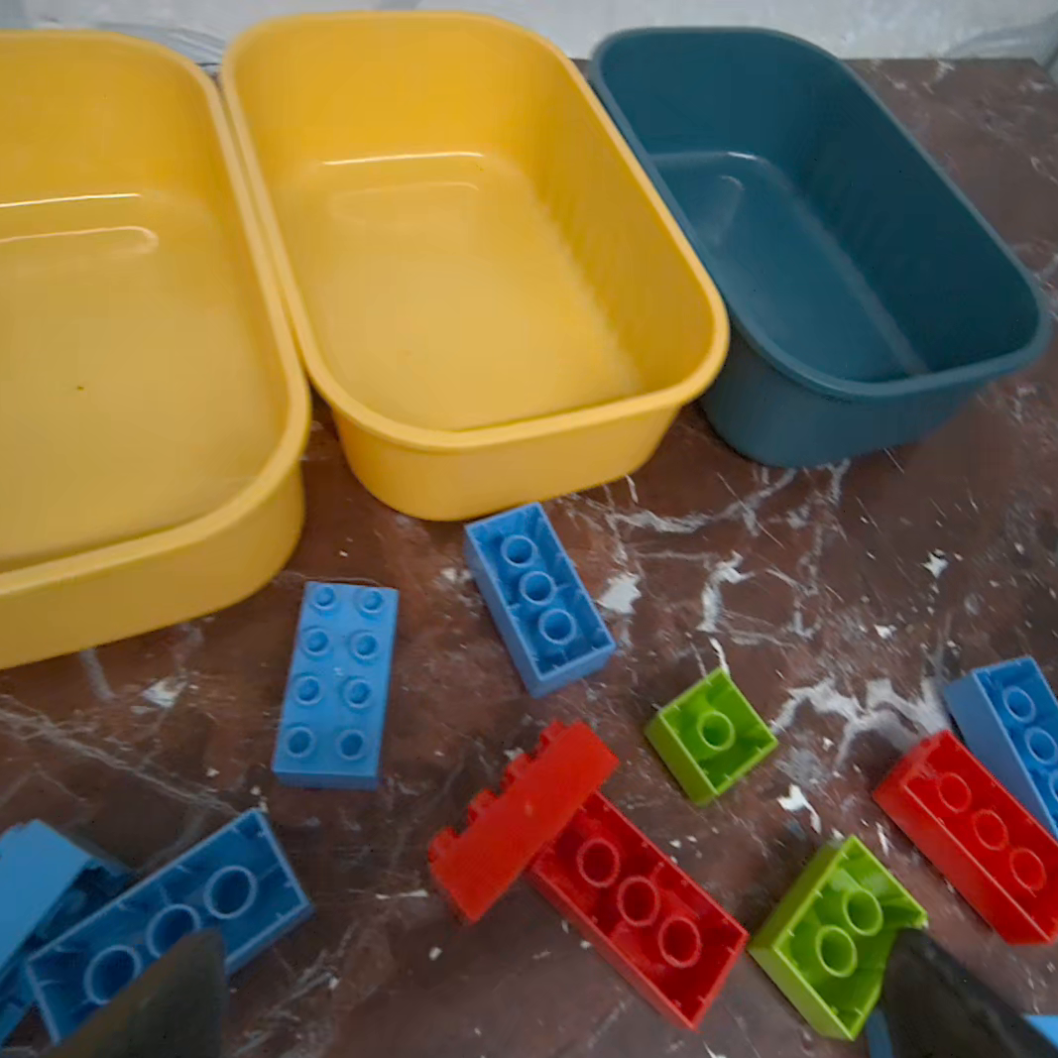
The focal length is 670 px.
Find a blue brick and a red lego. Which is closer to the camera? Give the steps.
Blue brick: pixel (228, 885), depth: about 19.6 cm
Red lego: pixel (948, 803), depth: about 24.7 cm
Depths: 19.6 < 24.7
Closer: blue brick
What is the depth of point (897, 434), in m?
0.32
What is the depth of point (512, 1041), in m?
0.20
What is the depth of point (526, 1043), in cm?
20.5
